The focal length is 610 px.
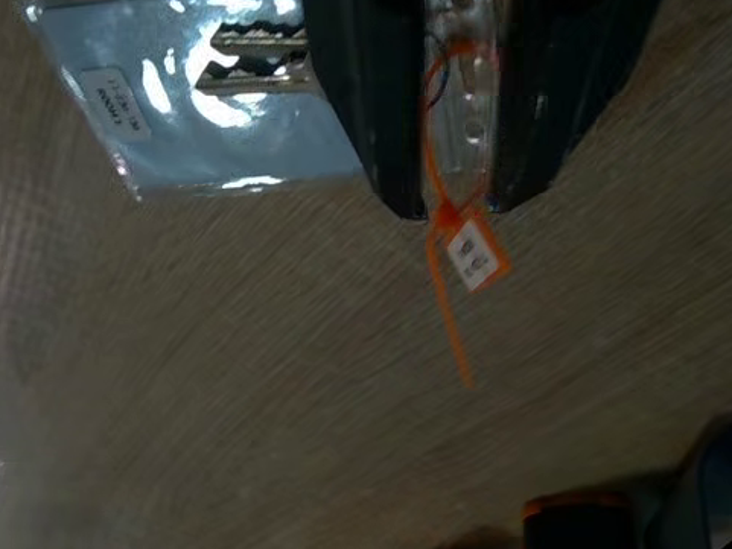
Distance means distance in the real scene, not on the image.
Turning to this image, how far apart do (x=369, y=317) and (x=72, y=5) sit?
12.6 cm

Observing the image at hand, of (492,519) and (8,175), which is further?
(492,519)

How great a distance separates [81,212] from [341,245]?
8.2 centimetres

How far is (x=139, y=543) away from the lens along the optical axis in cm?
40.6

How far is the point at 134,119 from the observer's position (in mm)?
168

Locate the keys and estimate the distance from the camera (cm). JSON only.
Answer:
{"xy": [221, 84], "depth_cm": 15.7}

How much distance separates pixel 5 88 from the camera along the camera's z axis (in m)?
0.163

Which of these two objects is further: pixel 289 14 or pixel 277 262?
pixel 277 262

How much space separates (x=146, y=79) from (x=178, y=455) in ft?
0.684

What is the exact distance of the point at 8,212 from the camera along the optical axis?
0.645ft

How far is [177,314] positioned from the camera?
22.6 centimetres

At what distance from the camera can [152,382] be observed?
0.855 ft

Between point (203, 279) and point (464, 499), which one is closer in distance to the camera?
point (203, 279)

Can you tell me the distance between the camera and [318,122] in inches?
6.36

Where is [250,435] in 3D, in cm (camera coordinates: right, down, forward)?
(-5.4, 7.5, 28.4)

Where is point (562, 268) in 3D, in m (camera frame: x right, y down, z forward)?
(0.062, -0.002, 0.188)

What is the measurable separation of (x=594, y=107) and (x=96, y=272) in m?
0.186

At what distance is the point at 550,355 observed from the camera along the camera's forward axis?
21.8 cm
